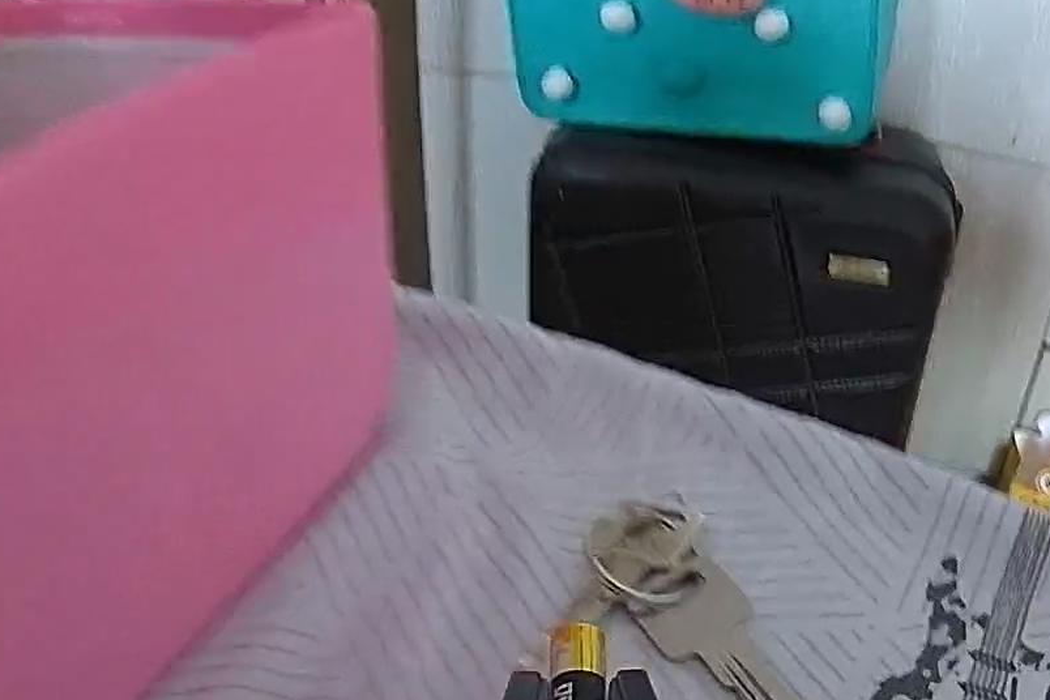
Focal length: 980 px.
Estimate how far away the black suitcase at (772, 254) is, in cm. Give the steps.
Physical size ~ 35.3 cm
Edges: (530, 193), (939, 297)
Size in the image = sqrt((939 - 530)**2 + (297 - 193)**2) = 422 px
Distance from the camera = focal length * physical size / size in the image = 980 * 35.3 / 422 = 82.0 cm
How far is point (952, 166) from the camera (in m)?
0.89
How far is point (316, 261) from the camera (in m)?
0.20
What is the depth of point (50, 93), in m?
0.24
